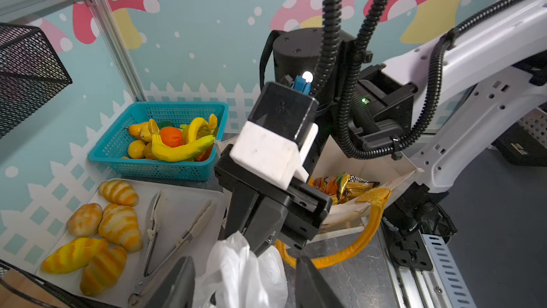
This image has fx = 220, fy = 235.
Question: What lateral correction lines the TCP up with the yellow-orange handle?
A. right by 7.7 in B. left by 7.7 in
Answer: A

Question: Find the distance between the yellow-orange handle and the camera.
A. 3.0 in B. 12.1 in C. 24.3 in D. 6.0 in
Answer: B

